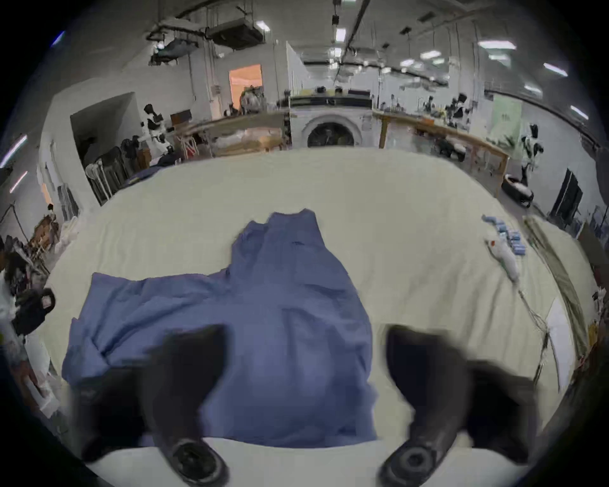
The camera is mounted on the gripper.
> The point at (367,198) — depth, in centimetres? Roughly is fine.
Its depth is about 42 centimetres.
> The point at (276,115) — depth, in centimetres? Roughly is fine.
Its depth is about 116 centimetres.
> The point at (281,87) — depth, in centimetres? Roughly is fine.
Its depth is about 422 centimetres.
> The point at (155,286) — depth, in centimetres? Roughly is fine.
Its depth is about 25 centimetres.
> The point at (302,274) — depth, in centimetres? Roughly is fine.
Its depth is about 26 centimetres.
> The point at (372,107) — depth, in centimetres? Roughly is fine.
Its depth is about 96 centimetres.
